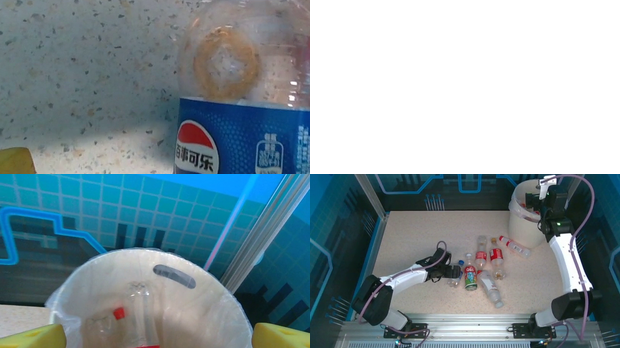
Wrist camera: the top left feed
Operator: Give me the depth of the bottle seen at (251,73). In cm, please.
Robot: 10.2 cm.
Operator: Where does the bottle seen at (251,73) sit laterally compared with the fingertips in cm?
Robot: 2.7 cm right, approximately.
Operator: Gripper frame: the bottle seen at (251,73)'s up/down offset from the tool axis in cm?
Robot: 2.1 cm up in the wrist view.
